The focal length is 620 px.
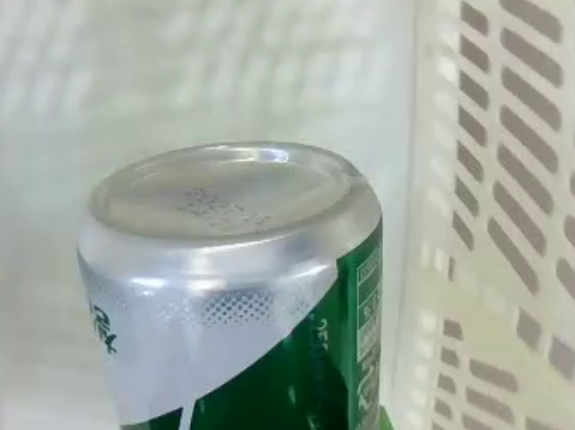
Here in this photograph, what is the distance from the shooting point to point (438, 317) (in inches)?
9.47

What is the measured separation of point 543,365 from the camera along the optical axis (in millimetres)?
183

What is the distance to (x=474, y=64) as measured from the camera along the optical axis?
20.0 cm

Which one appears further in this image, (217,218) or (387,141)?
(387,141)

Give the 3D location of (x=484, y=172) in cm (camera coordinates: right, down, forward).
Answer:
(6.7, -1.4, 20.5)

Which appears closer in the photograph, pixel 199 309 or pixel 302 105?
pixel 199 309

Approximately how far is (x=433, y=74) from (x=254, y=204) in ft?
0.498

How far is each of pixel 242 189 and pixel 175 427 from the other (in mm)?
37

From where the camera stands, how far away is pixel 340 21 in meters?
0.219

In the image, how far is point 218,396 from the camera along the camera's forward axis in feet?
0.274

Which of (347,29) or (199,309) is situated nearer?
(199,309)

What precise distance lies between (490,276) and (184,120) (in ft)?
0.393

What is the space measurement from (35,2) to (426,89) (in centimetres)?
14.2

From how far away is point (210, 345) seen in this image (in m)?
0.081

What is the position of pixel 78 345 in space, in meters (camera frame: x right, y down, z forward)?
(-0.081, 0.052, 0.231)

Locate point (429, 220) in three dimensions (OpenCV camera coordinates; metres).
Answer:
(0.055, 0.002, 0.238)

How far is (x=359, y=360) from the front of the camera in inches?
3.70

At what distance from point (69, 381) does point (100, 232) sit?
0.570 feet

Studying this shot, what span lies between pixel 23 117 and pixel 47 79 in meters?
0.016

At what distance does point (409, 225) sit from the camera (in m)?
0.249

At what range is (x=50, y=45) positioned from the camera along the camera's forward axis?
19.4 cm
